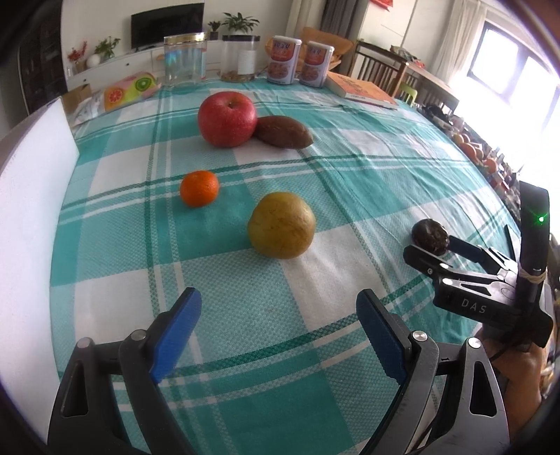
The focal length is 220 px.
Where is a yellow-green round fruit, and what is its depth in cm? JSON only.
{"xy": [280, 226], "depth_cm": 13.0}
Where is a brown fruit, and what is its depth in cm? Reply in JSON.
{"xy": [282, 131], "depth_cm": 22.7}
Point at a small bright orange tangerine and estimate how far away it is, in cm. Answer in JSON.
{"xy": [199, 188], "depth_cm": 16.5}
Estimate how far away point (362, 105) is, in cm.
42.7
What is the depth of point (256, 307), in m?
0.14
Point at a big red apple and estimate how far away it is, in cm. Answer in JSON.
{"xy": [226, 114], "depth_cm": 19.2}
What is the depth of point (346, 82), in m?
0.45
